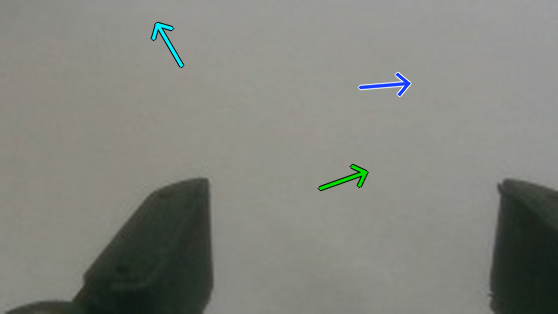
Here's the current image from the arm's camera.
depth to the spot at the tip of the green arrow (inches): 8
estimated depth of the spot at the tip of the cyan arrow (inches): 11
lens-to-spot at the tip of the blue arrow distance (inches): 9
